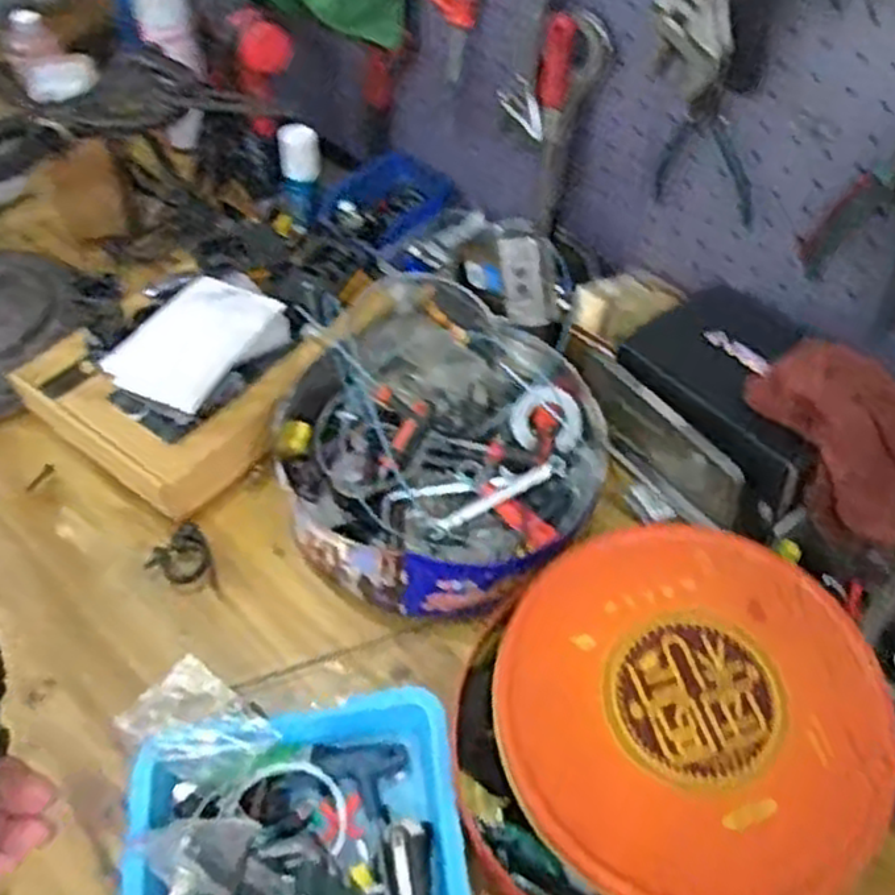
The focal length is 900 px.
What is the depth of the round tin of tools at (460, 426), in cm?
84.5
